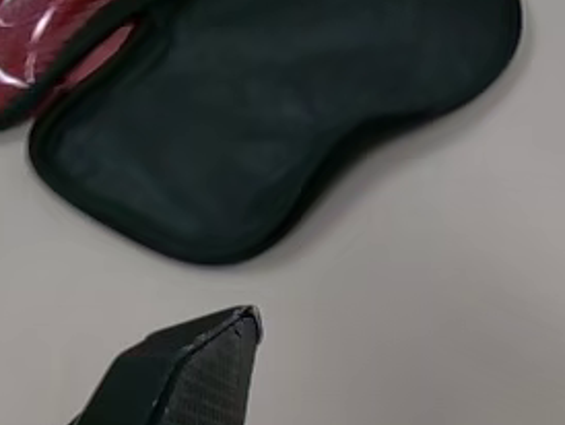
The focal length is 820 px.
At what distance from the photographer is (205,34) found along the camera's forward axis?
0.376m

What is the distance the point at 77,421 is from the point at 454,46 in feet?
1.111

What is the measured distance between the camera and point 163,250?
31.3 cm

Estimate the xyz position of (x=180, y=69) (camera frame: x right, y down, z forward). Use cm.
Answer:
(-4.2, -6.1, 36.5)

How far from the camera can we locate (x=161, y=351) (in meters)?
0.085

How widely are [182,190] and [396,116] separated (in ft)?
0.318

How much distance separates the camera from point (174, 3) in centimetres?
38.3

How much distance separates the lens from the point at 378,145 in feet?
1.135

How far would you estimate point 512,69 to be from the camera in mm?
377

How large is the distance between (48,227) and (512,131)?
0.195m

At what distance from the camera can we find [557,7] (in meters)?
0.407

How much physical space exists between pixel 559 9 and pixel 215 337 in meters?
0.367

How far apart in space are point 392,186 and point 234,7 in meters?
0.118

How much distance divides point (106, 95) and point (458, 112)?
14.9cm

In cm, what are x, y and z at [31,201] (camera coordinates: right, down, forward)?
(-9.3, -0.4, 32.8)

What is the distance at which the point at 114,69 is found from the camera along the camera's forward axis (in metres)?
0.363

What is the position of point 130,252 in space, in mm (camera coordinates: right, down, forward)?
(-55, 15, 316)

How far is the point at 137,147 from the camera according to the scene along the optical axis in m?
0.341
